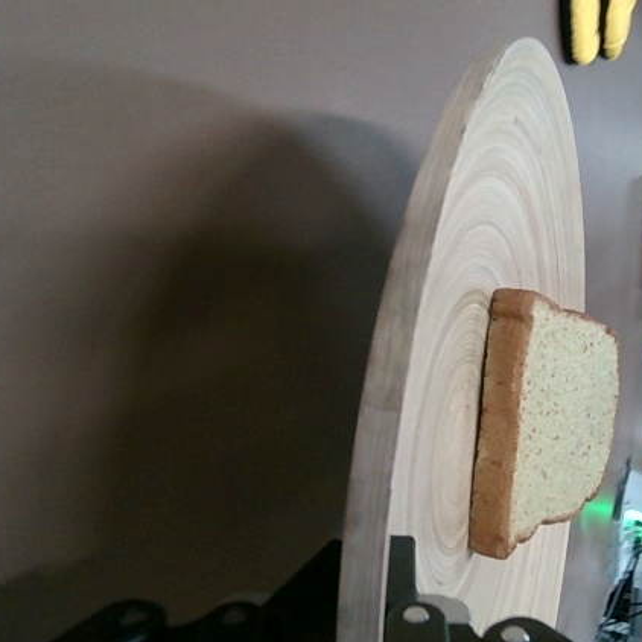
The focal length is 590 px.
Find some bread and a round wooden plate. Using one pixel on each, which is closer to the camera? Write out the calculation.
Bread: pixel (549, 402), depth ≈ 25.4 cm
Round wooden plate: pixel (492, 222), depth ≈ 21.2 cm
Comparison: 21.2 < 25.4
Closer: round wooden plate
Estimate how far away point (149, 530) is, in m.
0.169
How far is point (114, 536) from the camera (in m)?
0.159
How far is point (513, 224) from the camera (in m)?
0.232
